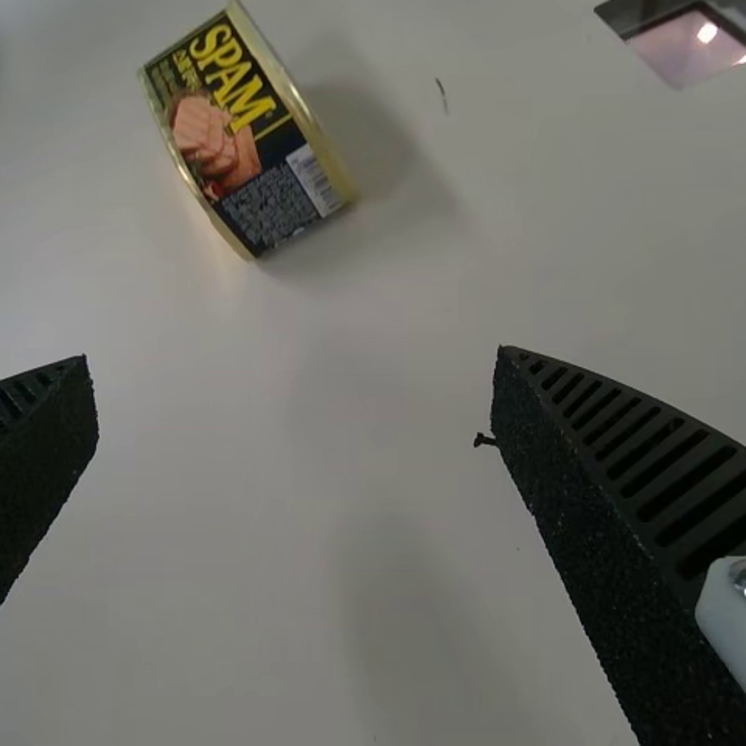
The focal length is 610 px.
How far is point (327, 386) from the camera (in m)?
0.216
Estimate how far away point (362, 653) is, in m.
0.171
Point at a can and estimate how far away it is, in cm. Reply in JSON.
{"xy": [249, 146], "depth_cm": 20.8}
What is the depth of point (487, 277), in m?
0.214
